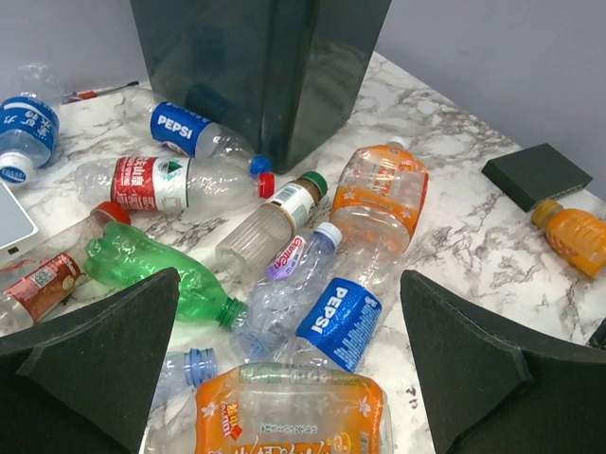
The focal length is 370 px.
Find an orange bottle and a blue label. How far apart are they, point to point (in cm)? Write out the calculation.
Orange bottle: pixel (575, 234), depth ~ 48.7 cm
Blue label: pixel (339, 325), depth ~ 34.5 cm
Offset across the image ~ 33.7 cm
Depth offset = 48.7 - 34.5 = 14.2 cm
Straight-line distance = sqrt(offset across the image**2 + depth offset**2) = sqrt(33.7**2 + 14.2**2) = 36.6 cm
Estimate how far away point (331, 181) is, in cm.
54.2
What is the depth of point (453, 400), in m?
0.098
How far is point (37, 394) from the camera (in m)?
0.071
